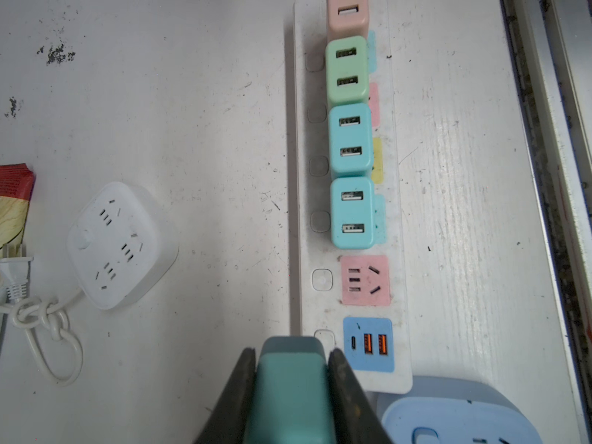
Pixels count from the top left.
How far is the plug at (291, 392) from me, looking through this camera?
7.9 cm
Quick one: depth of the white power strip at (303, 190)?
20.1 cm
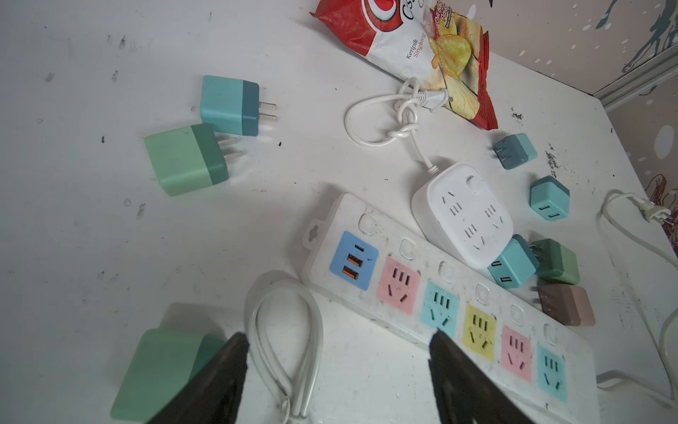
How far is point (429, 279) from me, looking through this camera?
20.9 cm
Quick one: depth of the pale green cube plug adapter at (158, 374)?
12.8 cm
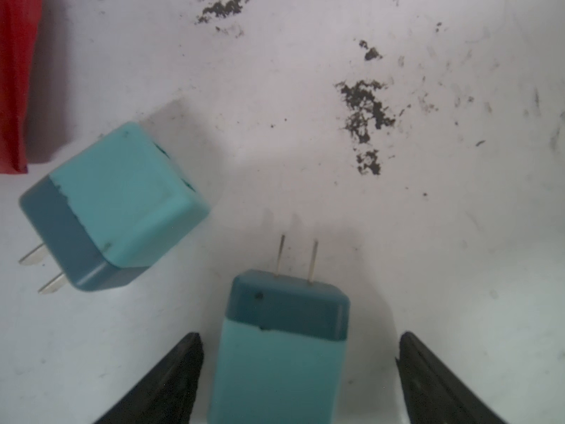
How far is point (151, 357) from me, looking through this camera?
10.3 cm
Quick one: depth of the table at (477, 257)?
10.1 cm
